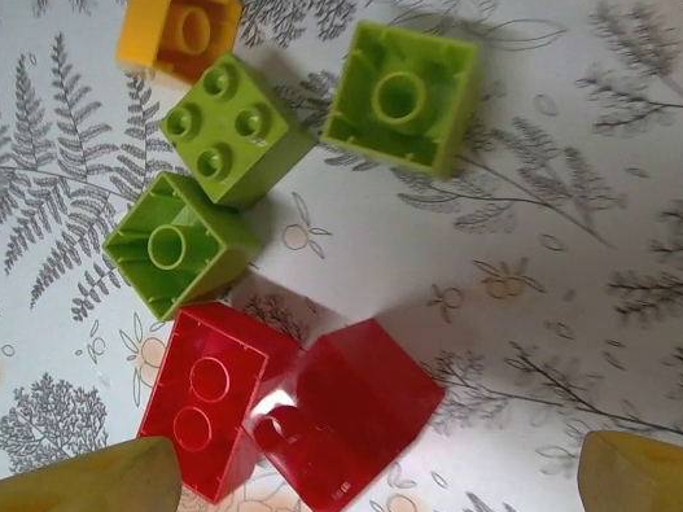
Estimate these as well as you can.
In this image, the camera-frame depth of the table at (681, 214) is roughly 0.12 metres.
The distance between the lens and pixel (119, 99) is 0.18 metres.
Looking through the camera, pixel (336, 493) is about 0.11 metres away.
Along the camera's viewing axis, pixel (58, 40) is 0.19 metres out.
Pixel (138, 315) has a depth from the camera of 0.18 metres.
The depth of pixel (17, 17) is 0.20 metres.
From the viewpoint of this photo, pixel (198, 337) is 0.15 metres away.
